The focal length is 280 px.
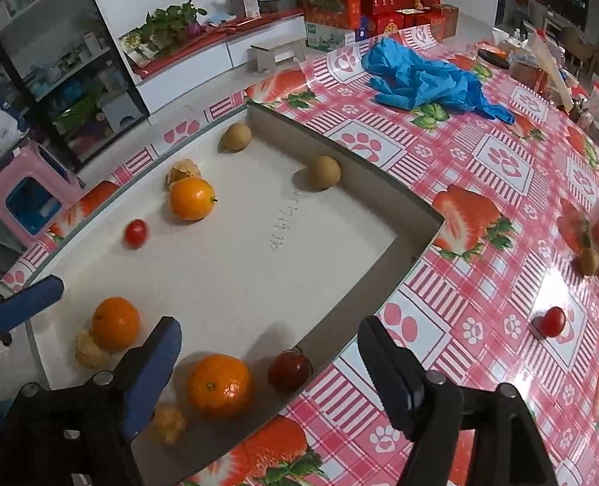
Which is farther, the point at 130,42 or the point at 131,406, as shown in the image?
the point at 130,42

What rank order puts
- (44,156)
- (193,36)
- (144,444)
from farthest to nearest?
(193,36) → (44,156) → (144,444)

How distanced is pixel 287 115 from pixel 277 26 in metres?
1.58

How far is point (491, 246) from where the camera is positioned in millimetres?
196

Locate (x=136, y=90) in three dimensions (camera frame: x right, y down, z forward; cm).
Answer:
(-77.6, -76.6, 105.7)

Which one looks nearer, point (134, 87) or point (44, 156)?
point (44, 156)

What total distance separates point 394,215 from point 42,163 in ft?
3.70

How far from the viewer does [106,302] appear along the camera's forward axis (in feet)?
0.50

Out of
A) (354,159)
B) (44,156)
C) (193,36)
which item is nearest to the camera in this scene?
(354,159)

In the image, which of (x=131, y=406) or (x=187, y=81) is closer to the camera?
(x=131, y=406)

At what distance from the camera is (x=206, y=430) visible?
0.456 feet

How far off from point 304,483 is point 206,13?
1832 millimetres

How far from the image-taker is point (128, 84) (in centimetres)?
101.3

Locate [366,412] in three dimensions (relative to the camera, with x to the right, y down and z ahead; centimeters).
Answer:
(4.3, 10.2, 14.5)

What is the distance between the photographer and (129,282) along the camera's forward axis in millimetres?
193

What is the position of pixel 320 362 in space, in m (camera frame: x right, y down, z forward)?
(0.014, 0.072, 0.160)

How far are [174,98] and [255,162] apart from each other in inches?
54.04

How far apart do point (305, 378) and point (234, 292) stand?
0.254ft

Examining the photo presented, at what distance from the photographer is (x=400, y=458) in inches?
5.00

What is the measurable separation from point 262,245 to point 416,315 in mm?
120

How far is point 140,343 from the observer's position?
167mm

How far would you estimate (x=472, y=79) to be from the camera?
0.28m

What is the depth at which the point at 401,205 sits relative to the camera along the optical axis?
0.19 metres
